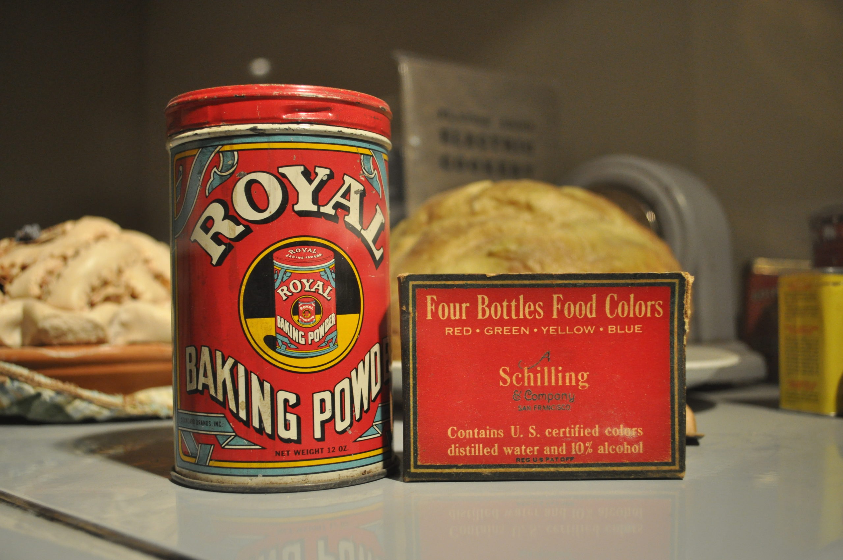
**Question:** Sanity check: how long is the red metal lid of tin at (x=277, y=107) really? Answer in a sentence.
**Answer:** End to end, the red metal lid of tin at (x=277, y=107) spans about 7.2 centimeters.

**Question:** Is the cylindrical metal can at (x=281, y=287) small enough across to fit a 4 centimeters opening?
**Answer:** No

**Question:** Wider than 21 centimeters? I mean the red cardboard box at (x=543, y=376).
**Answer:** No

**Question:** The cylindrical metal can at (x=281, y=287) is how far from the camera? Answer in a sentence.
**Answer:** The cylindrical metal can at (x=281, y=287) is at a depth of 33.3 centimeters.

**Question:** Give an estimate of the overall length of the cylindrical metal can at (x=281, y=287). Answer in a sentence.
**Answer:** In real life, the cylindrical metal can at (x=281, y=287) is about 13.2 centimeters long.

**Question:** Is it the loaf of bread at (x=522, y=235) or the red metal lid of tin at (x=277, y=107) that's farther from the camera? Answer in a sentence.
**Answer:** Comparing how far the loaf of bread at (x=522, y=235) and the red metal lid of tin at (x=277, y=107) are from the camera, the farther is the loaf of bread.

